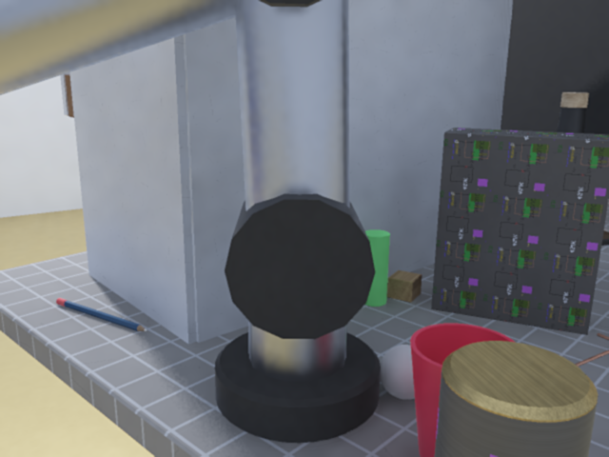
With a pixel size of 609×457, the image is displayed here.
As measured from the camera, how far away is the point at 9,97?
143.66 inches

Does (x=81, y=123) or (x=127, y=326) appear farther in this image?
(x=81, y=123)

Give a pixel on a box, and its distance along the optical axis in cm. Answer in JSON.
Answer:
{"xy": [520, 226], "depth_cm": 57.9}

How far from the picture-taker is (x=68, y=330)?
0.578m

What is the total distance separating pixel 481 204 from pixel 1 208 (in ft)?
12.632

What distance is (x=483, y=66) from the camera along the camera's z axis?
0.771 meters

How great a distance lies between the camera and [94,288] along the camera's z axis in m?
0.691

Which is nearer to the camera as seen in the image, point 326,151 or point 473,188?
point 326,151

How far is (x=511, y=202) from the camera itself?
0.578 m

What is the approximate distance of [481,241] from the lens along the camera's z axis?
0.598 meters

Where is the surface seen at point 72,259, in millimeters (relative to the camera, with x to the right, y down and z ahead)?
(-320, 43, 793)

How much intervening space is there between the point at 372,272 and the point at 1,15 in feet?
0.963

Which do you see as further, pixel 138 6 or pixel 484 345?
pixel 138 6

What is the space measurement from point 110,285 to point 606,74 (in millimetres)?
711

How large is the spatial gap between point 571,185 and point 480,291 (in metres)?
0.142

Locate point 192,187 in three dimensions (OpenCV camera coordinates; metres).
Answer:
(-0.100, -0.037, 0.516)

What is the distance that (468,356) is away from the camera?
30.4cm

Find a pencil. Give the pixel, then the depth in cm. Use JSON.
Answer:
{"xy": [100, 315], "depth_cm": 60.2}

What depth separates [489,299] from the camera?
2.002 ft
